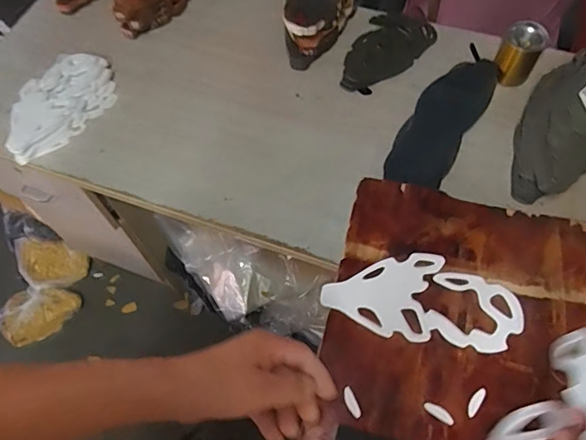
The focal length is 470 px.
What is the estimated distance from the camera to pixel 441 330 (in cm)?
54.1

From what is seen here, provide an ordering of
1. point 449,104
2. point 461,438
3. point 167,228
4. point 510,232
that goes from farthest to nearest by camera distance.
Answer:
point 167,228 → point 449,104 → point 510,232 → point 461,438

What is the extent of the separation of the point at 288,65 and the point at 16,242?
45.67 inches

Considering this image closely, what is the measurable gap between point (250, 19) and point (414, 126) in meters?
0.415

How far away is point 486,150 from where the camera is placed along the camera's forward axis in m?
0.827

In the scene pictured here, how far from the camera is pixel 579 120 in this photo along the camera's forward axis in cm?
65.1

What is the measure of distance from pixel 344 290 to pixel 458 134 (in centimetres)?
39.1

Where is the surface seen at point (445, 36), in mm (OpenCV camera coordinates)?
(300, -362, 934)

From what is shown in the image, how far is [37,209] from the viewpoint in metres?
1.451

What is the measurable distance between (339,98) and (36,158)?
21.97 inches

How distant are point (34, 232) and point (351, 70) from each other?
1.191 m

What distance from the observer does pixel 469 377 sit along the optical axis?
0.519m

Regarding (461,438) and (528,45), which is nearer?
(461,438)

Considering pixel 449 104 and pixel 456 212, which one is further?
pixel 449 104

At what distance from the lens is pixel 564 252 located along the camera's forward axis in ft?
1.902

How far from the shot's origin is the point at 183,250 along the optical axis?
3.726ft

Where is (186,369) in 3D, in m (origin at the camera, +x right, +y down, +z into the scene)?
(-0.086, 0.120, 0.382)

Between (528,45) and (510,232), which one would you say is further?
(528,45)

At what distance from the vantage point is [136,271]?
1.530 m

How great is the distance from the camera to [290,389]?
15.79 inches

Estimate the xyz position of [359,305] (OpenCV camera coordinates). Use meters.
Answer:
(0.079, 0.101, 0.561)

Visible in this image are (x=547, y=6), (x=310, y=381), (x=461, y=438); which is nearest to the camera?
(x=310, y=381)

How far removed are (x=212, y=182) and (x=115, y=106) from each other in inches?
10.31
